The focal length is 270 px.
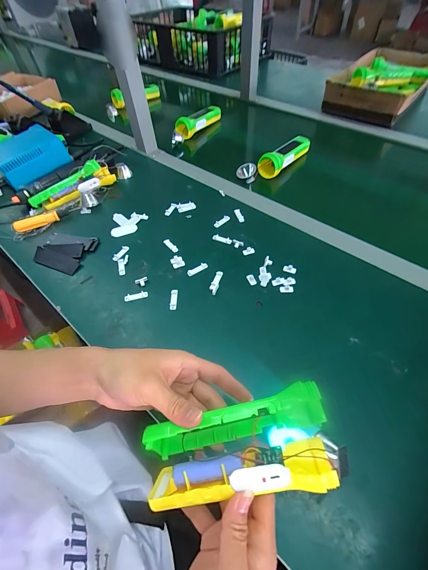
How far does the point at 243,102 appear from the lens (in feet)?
3.338

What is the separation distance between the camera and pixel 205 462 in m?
0.240

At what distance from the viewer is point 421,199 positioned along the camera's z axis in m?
0.682

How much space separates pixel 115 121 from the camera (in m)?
0.985

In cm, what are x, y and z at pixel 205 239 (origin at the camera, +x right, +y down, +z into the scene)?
(-1.6, -8.8, 51.1)

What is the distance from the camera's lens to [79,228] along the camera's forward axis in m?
0.535

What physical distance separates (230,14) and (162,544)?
1719 mm

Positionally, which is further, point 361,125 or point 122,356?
point 361,125

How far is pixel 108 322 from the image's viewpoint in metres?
0.416

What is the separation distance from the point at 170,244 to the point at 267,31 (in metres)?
1.383

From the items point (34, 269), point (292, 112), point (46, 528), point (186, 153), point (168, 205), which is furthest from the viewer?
point (292, 112)

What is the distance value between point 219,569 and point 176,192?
609mm

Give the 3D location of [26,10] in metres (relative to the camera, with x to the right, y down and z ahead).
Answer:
(-1.216, -1.786, 1.725)

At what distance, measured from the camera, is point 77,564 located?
21.9cm

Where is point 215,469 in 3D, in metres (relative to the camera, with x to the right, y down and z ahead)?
(0.002, 0.165, 0.237)

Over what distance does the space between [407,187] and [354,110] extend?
0.295 metres

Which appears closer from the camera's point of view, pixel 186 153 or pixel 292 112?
pixel 186 153

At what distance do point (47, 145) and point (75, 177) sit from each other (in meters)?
0.108

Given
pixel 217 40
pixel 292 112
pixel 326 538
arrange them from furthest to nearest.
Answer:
pixel 217 40
pixel 292 112
pixel 326 538

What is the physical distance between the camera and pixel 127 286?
0.444m

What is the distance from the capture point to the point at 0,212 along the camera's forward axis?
1.931 ft

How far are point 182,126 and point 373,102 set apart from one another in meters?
0.555

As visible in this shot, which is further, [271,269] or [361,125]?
[361,125]
